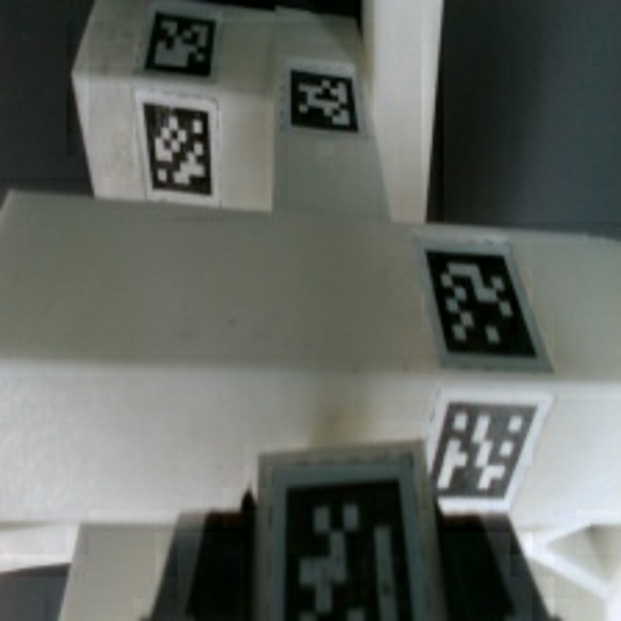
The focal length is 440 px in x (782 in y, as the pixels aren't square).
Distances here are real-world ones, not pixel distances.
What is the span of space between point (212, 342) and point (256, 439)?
0.02 metres

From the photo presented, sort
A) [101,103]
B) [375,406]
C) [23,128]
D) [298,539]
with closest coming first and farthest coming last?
1. [298,539]
2. [375,406]
3. [101,103]
4. [23,128]

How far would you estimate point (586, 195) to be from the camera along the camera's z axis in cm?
20.0

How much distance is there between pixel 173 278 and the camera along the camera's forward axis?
0.10 meters

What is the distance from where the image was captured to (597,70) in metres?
0.18

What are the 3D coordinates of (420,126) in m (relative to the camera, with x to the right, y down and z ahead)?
(0.036, -0.034, 0.149)

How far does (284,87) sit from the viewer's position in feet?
0.46

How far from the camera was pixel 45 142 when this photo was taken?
0.18m

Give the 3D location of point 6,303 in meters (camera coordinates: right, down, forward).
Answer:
(-0.063, 0.000, 0.090)

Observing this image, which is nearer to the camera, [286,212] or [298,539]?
[298,539]

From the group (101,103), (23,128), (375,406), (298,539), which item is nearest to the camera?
(298,539)

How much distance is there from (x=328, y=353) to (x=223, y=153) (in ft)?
0.24

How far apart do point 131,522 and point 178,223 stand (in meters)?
0.04

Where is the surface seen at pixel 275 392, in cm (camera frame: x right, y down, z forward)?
(-0.8, 1.0, 9.2)

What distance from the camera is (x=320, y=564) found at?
69 mm

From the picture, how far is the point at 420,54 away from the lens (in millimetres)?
141

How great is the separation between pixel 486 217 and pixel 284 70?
4.25 inches

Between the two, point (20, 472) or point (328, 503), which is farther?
point (20, 472)

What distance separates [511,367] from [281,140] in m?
0.07

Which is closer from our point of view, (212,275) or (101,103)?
(212,275)

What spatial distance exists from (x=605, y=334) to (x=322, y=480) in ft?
0.24

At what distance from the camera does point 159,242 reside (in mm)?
102

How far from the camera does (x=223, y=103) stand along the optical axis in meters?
0.14
